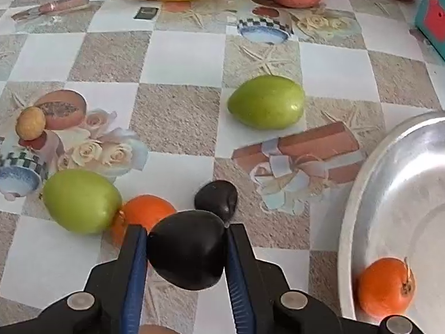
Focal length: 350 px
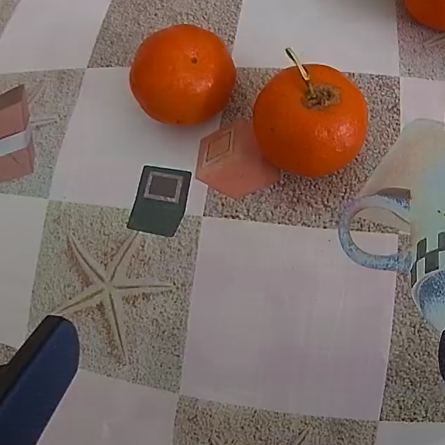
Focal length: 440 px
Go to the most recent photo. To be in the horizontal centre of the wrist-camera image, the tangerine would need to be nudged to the left.
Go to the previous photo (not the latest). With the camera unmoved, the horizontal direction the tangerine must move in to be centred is right.
